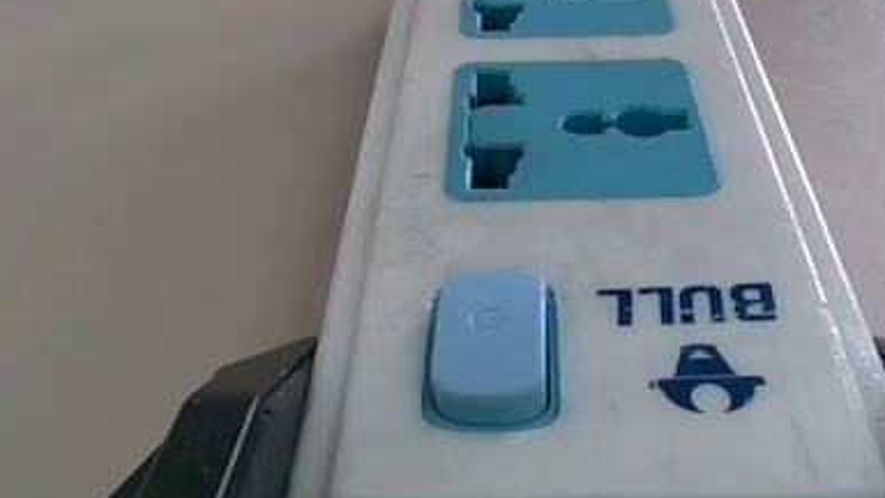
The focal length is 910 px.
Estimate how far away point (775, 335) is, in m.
0.09
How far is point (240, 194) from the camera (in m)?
0.17
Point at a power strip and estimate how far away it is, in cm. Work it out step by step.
Position in the image: (602, 183)
Opposite edges: (316, 366), (818, 213)
Size in the image = sqrt((818 - 316)^2 + (366 - 213)^2) = 525 px
Real size: about 5.9 cm
Depth = focal length * real size / size in the image = 910 * 5.9 / 525 = 10.2 cm
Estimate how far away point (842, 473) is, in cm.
7.7
